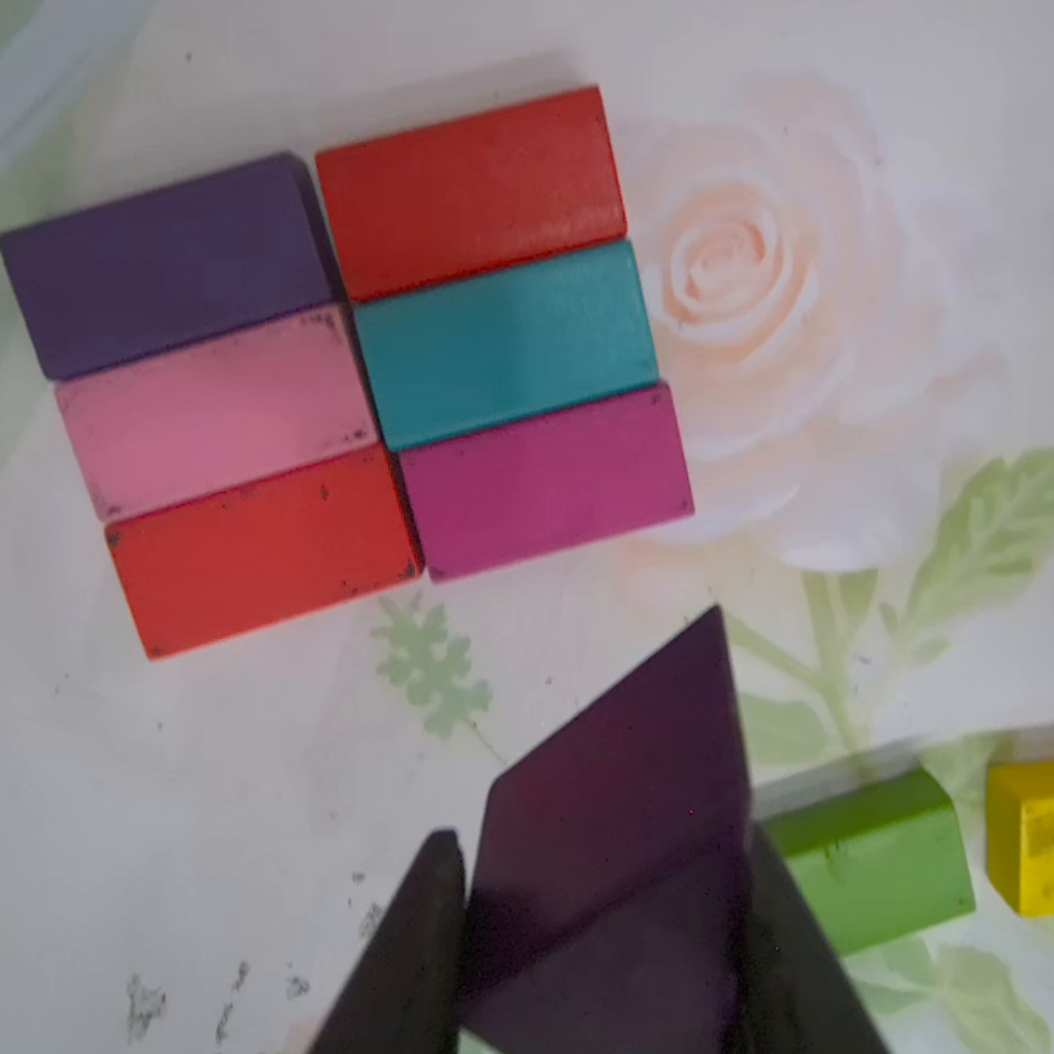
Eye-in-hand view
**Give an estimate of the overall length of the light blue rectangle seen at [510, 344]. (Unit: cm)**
6.1 centimetres.

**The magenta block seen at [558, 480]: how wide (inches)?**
1.1 inches.

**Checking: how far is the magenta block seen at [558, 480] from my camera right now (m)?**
0.180 metres.

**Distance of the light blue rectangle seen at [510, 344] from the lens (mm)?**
176 millimetres.

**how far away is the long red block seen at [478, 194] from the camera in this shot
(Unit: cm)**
17.2 centimetres.

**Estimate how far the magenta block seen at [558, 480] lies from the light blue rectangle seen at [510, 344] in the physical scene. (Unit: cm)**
3.0 centimetres.

